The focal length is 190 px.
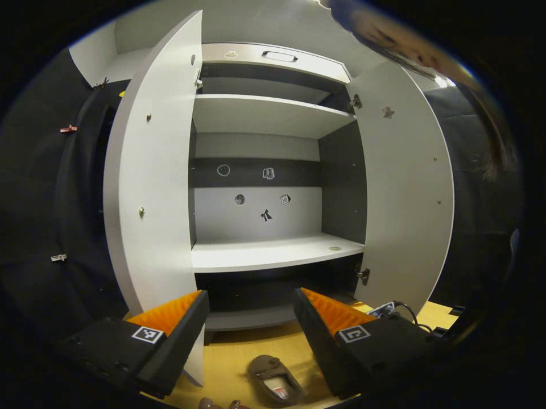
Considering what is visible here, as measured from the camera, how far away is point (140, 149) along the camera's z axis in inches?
4.57

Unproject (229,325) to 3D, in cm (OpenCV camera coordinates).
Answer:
(-9.8, 34.6, 35.2)

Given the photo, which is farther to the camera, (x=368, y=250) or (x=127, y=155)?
(x=368, y=250)

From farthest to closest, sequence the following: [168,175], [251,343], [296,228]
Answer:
[296,228] → [251,343] → [168,175]

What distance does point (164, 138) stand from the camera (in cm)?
17.6

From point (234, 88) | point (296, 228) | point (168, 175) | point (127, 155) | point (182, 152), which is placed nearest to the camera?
point (127, 155)

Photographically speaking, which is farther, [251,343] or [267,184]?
[267,184]

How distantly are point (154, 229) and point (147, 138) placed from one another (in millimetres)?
103

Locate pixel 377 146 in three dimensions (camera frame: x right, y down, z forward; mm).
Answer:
(286, -174, 410)

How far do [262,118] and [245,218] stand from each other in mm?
397

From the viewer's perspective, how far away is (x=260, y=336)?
1.398 ft

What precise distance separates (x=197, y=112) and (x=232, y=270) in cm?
48.1

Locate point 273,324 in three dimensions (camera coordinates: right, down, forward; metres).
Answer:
(0.012, 0.351, 0.373)

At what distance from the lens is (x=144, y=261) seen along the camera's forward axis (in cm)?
11.9

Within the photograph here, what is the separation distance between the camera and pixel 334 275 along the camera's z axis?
582 mm

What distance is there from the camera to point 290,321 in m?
0.388

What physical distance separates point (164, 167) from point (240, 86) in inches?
20.84

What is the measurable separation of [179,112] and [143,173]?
6.89 inches

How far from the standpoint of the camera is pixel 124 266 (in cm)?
8.7

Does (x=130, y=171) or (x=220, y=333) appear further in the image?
(x=220, y=333)

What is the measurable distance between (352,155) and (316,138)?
0.735ft

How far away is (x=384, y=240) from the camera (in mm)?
394

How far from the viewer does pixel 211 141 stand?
1.967 ft
